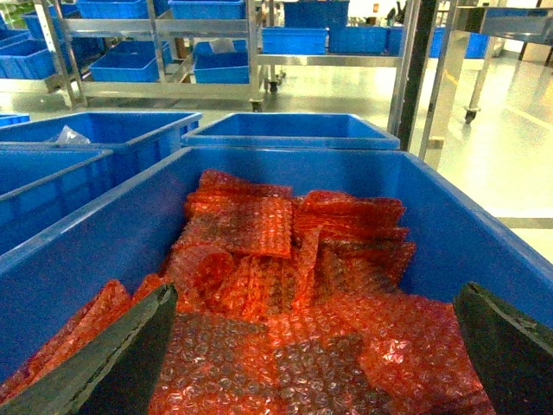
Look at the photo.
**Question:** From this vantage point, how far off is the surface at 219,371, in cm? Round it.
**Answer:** Roughly 23 centimeters.

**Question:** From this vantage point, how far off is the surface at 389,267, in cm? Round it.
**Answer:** Roughly 43 centimeters.

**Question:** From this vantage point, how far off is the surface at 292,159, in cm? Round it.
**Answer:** Roughly 54 centimeters.

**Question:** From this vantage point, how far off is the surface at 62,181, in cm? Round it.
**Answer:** Roughly 42 centimeters.

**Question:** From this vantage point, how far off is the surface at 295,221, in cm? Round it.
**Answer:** Roughly 45 centimeters.

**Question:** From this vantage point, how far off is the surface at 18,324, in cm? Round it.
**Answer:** Roughly 21 centimeters.

